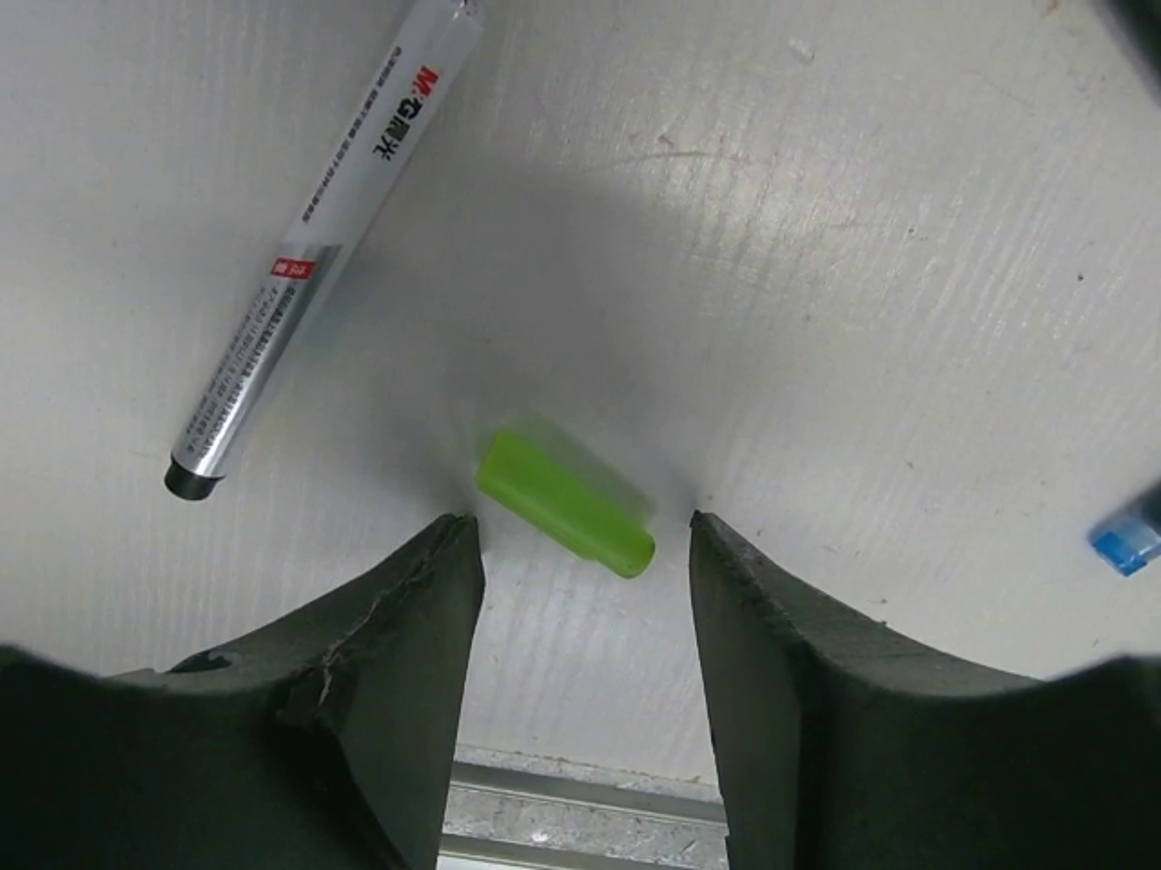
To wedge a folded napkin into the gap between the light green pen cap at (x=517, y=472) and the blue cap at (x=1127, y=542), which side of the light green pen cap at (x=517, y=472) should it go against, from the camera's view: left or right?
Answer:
right
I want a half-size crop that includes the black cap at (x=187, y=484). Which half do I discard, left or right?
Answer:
right
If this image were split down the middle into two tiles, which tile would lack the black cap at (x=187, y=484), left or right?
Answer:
right
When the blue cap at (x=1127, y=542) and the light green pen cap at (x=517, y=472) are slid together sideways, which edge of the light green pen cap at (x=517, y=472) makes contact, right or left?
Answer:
right
